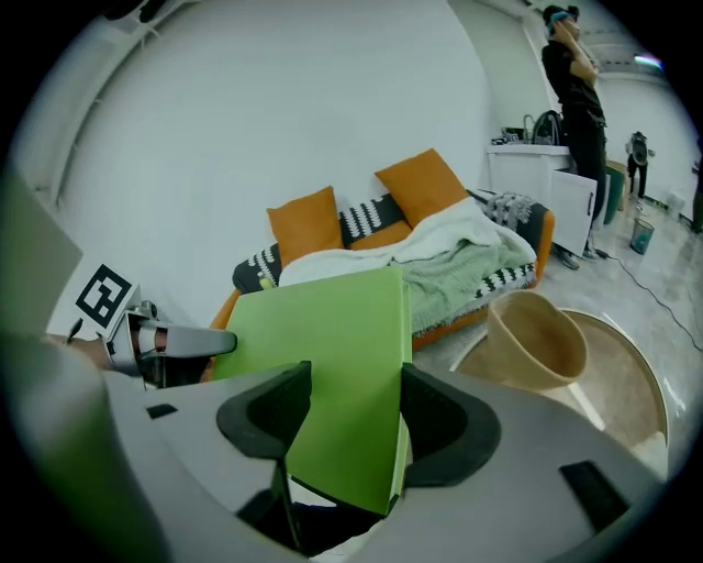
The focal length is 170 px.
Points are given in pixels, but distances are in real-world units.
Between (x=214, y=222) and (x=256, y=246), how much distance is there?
1.055ft

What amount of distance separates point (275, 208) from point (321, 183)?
0.303 meters

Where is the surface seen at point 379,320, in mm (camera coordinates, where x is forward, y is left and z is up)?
(116, -17, -27)

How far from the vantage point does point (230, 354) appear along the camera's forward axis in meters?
0.154

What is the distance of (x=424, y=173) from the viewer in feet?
2.495

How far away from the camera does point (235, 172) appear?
0.720 metres

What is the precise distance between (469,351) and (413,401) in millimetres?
322

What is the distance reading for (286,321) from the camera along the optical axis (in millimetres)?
145

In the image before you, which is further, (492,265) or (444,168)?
(444,168)

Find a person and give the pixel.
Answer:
[576, 76]

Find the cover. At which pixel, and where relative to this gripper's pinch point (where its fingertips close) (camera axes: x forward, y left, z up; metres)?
[330, 330], offset (0.019, 0.013, 0.016)

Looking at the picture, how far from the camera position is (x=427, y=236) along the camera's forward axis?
2.340ft

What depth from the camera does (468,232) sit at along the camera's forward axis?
0.601m

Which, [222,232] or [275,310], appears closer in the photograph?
[275,310]

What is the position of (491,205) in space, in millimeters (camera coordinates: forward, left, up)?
(647, -675, 386)

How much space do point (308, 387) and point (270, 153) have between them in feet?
3.537

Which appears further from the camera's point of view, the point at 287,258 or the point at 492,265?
the point at 287,258

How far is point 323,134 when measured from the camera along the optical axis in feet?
2.338

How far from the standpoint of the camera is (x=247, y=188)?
0.780m
